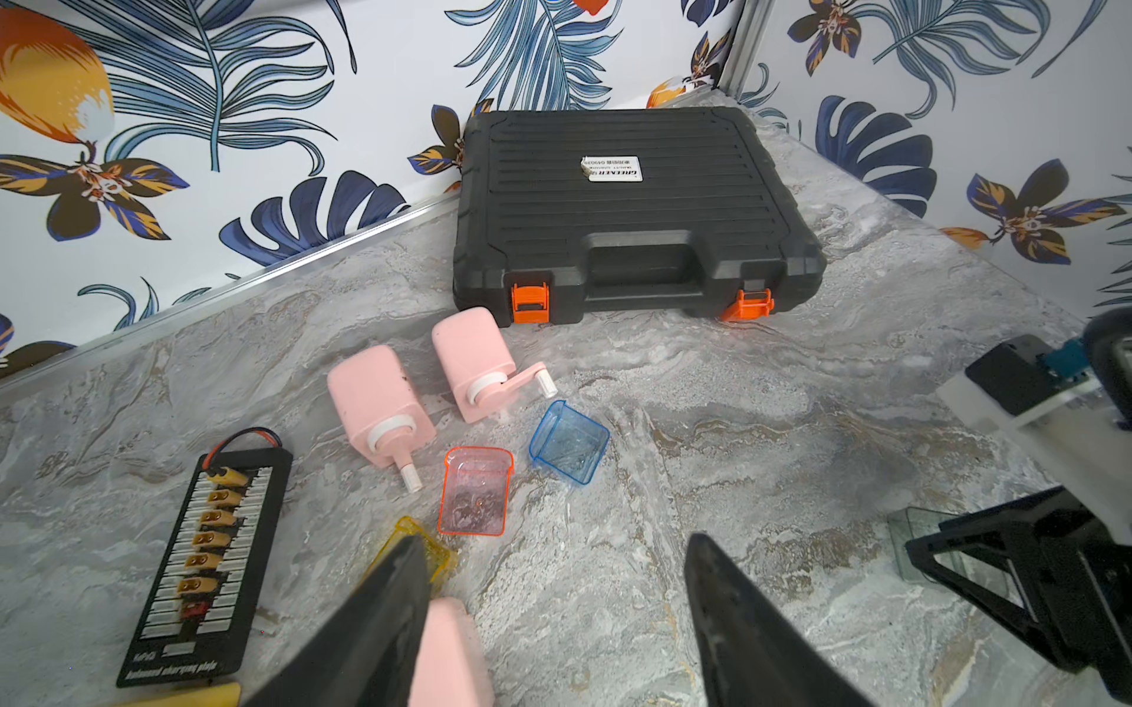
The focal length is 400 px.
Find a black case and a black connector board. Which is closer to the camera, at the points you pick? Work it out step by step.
Black case: at (693, 234), depth ≈ 39.1 cm
Black connector board: at (194, 624), depth ≈ 27.1 cm
Compare the depths: 27.1 < 39.1
Answer: black connector board
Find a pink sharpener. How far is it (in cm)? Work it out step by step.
Position in the image: (387, 423)
Edges: (352, 356), (420, 488)
Apparent span = √((420 - 352)² + (488 - 356)²) = 148 px
Physical span ≈ 11.3 cm
Distance = focal length · physical span / apparent span = 400 · 11.3 / 148 = 30.5 cm
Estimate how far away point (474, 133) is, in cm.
47.7
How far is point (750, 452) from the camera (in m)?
0.358
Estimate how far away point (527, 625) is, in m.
0.289
